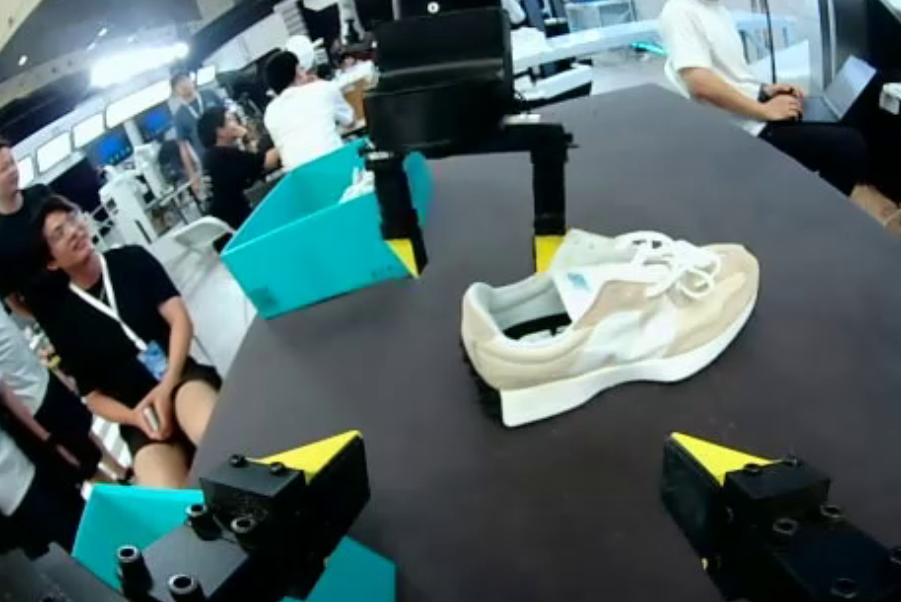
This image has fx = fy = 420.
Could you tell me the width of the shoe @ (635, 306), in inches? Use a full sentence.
The breadth of the shoe @ (635, 306) is about 5.1 inches.

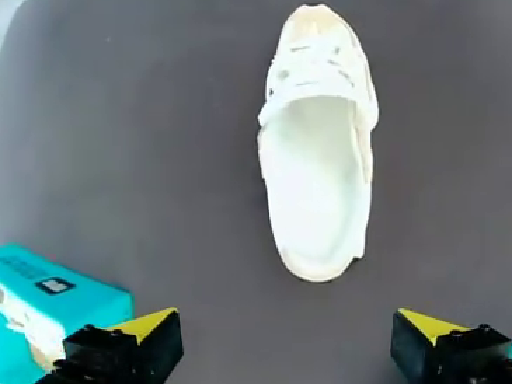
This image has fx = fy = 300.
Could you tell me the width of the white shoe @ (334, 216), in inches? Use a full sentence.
The breadth of the white shoe @ (334, 216) is about 3.5 inches.

